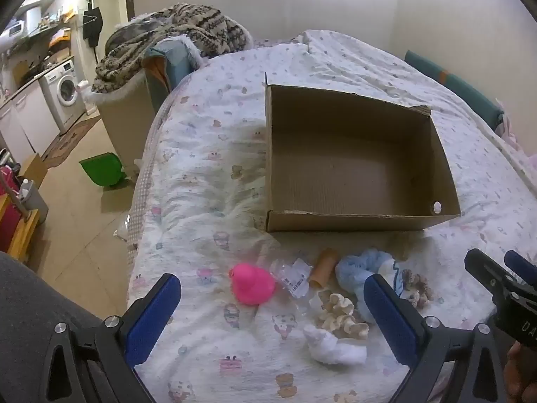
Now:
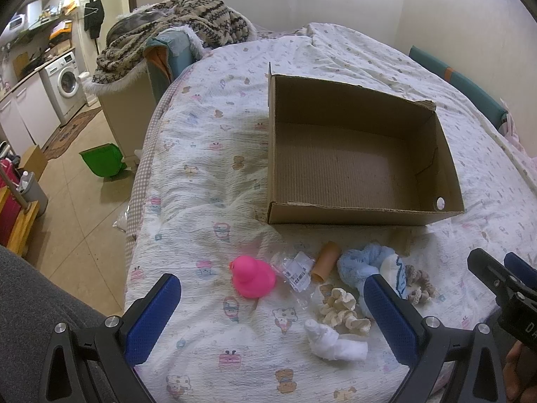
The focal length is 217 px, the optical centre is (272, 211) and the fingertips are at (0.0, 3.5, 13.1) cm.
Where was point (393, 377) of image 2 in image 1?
[392, 379]
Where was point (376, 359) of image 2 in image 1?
[375, 362]
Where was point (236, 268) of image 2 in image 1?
[235, 275]
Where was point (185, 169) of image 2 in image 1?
[184, 178]
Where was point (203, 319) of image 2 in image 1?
[204, 326]
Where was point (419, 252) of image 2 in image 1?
[417, 256]
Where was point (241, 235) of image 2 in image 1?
[240, 244]
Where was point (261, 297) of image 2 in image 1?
[260, 303]
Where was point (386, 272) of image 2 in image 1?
[384, 276]
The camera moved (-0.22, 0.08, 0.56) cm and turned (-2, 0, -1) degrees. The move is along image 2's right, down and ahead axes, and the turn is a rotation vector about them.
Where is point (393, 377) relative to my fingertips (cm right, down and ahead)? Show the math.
Same point in image 1: (392, 379)
Lens distortion: too large to triangulate
Estimated depth ≈ 15.1 cm
Right of the camera ≈ 12.7 cm
Down from the camera ≈ 17.4 cm
From the fingertips = (right, down, depth) − fingertips = (12.7, 17.4, 15.1) − (0.0, 3.5, 13.1) = (12.7, 13.9, 2.0) cm
If I closed now, would that point be between the fingertips? no
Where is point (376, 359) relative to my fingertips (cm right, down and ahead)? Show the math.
Same point in image 1: (375, 362)
Lens distortion: too large to triangulate
Estimated depth ≈ 17.5 cm
Right of the camera ≈ 11.2 cm
Down from the camera ≈ 16.0 cm
From the fingertips = (right, down, depth) − fingertips = (11.2, 16.0, 17.5) − (0.0, 3.5, 13.1) = (11.2, 12.5, 4.4) cm
If I closed now, would that point be between the fingertips? no
